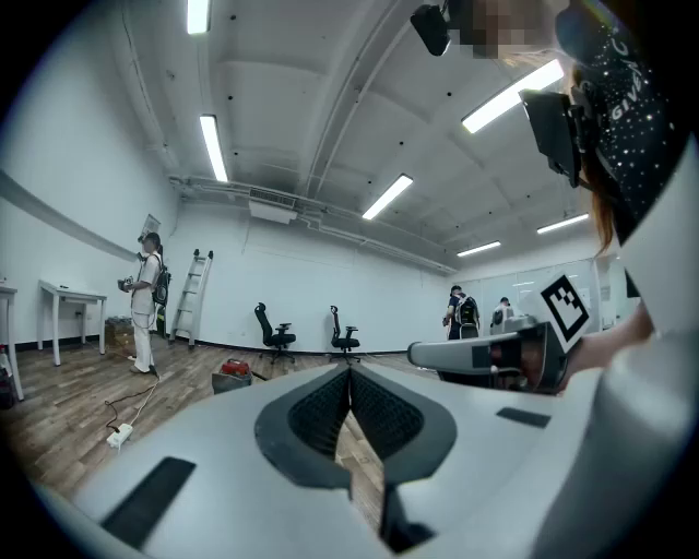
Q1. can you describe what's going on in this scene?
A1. it's a wide fisheye view of a big white room with a wood-look floor and long ceiling lights, seen from above a gripper's jaws. a few people are standing around, some wearing backpacks, and someone is close to the camera on the right. there's also some simple furniture and gear along the walls.

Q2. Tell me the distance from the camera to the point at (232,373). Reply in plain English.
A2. Somewhere near 1.17 meters.

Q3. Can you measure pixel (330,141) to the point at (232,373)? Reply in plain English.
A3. My estimate is 3.40 meters.

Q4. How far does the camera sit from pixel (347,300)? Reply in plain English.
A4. I'd estimate 4.09 meters.

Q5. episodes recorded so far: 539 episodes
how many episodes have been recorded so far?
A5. 539 episodes have been recorded so far.

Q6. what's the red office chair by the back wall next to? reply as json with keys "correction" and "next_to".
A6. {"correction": "the office chairs by the back wall are black, not red", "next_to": "another black office chair"}

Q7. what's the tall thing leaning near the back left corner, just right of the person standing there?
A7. a ladder

